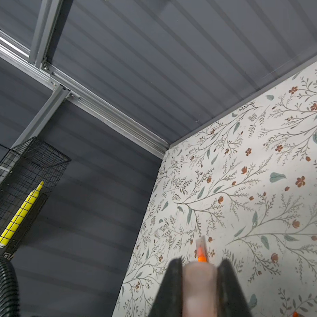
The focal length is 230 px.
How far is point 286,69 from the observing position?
1.542 feet

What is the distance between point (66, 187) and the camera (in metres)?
0.705

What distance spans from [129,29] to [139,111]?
0.276 m

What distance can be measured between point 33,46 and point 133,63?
26.5 centimetres

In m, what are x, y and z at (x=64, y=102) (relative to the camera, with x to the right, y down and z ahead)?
(-0.279, -0.167, 0.768)

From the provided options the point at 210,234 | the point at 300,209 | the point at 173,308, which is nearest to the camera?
the point at 173,308

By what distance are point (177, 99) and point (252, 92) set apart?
0.223 meters

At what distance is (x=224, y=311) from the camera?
0.205 ft

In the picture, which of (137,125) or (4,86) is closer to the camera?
(4,86)

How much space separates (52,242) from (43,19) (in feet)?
1.668

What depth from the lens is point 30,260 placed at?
2.057ft

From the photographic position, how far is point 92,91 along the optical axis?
2.558 feet

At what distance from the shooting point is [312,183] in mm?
297

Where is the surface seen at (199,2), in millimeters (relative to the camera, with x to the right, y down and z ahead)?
(82, -293, 432)

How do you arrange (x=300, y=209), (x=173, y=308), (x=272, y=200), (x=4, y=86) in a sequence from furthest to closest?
1. (x=4, y=86)
2. (x=272, y=200)
3. (x=300, y=209)
4. (x=173, y=308)

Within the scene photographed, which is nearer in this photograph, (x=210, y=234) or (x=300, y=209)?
(x=300, y=209)

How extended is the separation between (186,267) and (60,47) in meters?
0.721

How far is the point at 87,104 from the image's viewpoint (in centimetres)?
78.5

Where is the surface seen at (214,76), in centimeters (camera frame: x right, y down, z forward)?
(14.6, -19.9, 56.1)

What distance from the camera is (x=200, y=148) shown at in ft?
2.064

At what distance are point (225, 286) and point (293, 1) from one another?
1.576 ft

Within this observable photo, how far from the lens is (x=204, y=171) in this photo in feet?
1.832

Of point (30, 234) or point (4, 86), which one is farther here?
point (4, 86)
